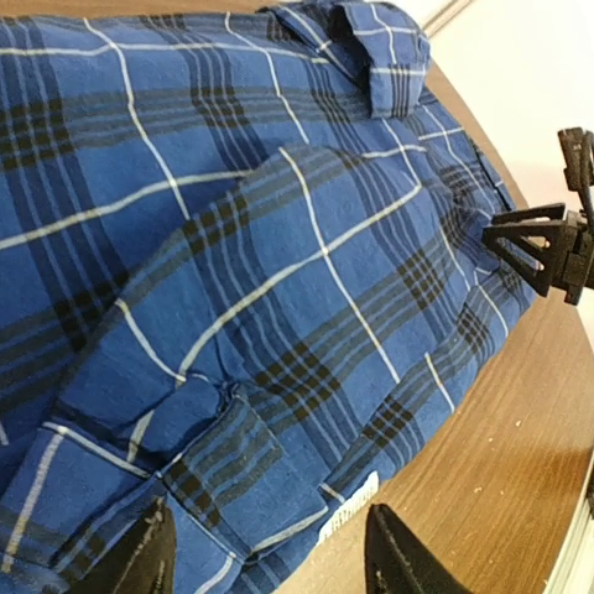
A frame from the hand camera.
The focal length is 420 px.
Pushing it toward the image centre, which direction does the fabric at x=176, y=266 go: left or right? right
If the gripper must avoid moving toward the white label at x=369, y=489, should it shift left or right in the camera image? left
